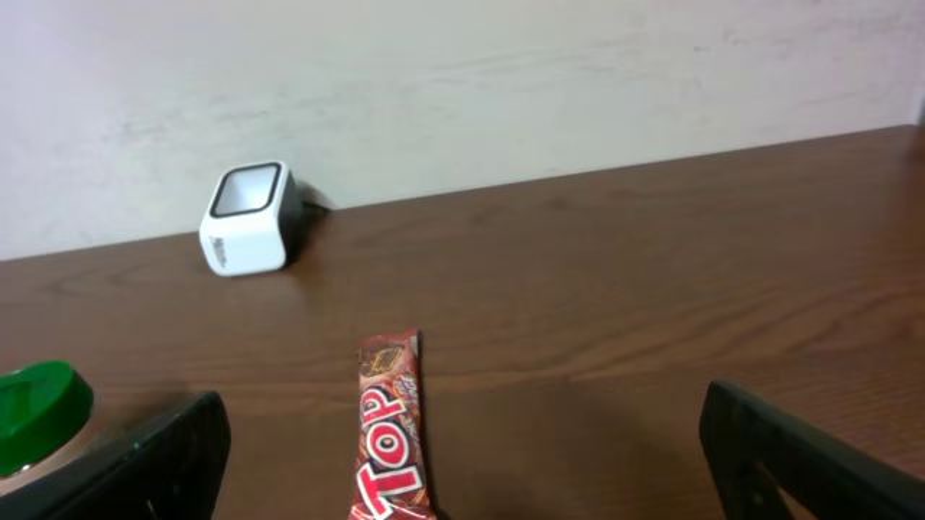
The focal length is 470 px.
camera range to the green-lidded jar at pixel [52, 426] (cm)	24.4
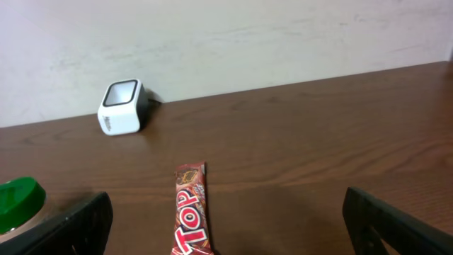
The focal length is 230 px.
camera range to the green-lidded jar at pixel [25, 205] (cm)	24.4
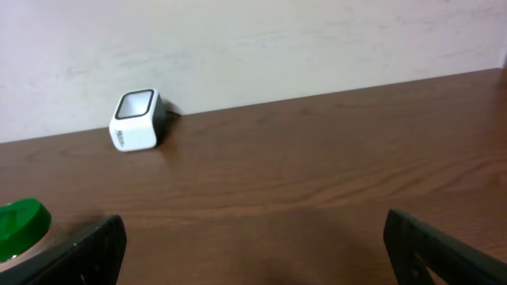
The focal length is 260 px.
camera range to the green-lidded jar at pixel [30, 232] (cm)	24.5
